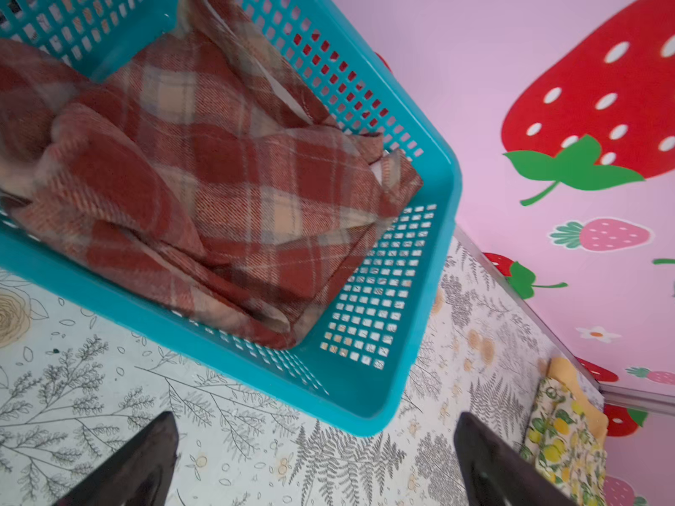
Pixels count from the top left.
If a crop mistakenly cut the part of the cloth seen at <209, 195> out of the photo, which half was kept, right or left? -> right
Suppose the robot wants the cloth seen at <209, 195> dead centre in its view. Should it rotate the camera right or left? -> left
